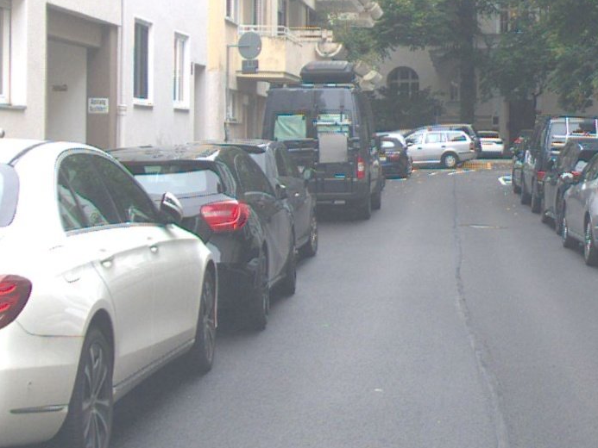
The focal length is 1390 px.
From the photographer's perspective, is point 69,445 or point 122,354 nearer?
point 69,445

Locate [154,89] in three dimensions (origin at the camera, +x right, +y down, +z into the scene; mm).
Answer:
(-2711, -2447, 26744)

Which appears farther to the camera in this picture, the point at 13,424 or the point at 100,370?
the point at 100,370

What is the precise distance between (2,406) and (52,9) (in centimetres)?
1578

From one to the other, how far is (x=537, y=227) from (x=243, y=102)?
1303 centimetres

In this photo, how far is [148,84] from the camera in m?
26.5

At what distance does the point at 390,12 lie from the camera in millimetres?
68686

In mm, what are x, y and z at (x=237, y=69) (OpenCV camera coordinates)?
(-1469, -3593, 34148)

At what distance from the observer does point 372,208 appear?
25.9 metres

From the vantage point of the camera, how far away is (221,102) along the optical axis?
105ft

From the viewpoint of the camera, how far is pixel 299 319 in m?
11.8

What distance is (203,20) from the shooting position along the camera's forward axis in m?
30.9

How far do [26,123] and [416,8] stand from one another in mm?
51049

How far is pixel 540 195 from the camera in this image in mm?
27849

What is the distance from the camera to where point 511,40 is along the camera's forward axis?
231 ft

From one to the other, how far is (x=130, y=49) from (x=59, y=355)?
19252mm

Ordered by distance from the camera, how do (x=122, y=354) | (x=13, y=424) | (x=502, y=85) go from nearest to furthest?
(x=13, y=424) → (x=122, y=354) → (x=502, y=85)

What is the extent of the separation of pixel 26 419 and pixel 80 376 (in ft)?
1.39

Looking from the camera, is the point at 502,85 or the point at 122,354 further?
the point at 502,85

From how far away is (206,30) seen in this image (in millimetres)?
31384

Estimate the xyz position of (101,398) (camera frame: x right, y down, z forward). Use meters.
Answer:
(-0.86, 0.73, 6.38)

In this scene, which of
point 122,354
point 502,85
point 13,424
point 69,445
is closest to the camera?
point 13,424

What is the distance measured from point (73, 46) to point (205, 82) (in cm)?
897
